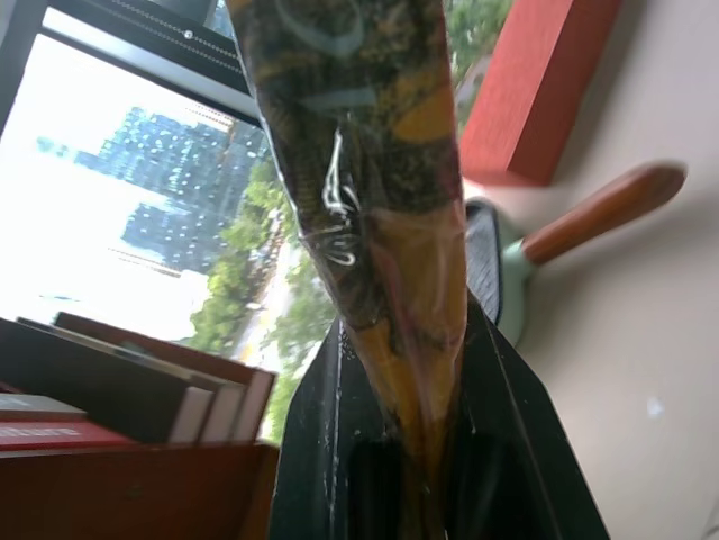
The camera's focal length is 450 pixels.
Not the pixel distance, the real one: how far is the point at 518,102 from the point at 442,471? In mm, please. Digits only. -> 431
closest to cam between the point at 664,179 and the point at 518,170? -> point at 664,179
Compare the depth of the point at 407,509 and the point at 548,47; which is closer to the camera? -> point at 407,509
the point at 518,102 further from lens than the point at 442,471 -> Yes
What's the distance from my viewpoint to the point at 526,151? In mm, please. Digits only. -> 409
